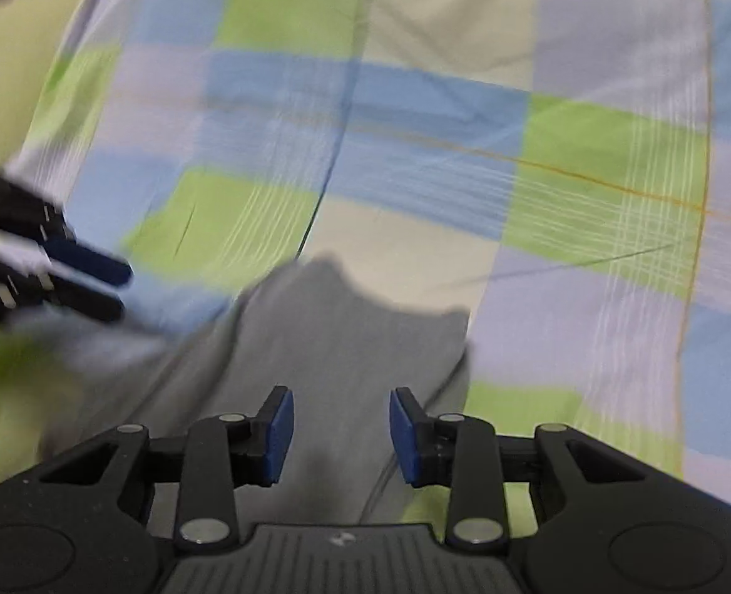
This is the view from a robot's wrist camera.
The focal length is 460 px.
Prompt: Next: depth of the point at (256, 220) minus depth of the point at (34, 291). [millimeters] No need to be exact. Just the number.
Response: 247

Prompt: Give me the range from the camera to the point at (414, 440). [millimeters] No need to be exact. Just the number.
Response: 99

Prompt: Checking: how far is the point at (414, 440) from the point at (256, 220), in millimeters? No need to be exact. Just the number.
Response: 388

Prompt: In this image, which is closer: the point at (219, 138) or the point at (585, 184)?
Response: point at (585, 184)

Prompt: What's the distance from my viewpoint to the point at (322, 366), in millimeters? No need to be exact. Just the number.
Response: 281

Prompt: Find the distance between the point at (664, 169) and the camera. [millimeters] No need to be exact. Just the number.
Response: 340

